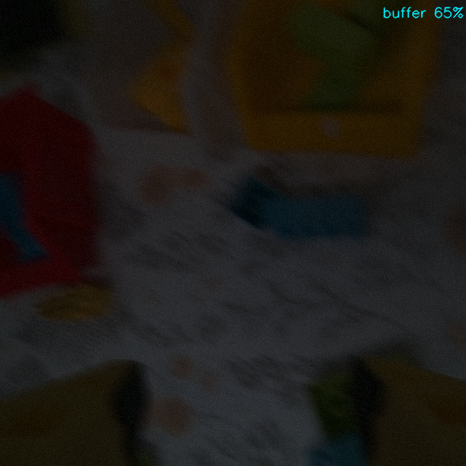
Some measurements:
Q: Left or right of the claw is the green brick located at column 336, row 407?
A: right
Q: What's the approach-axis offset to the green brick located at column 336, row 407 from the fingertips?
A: Still 0.093 m.
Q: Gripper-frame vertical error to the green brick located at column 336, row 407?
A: Around 0.122 m down, I think.
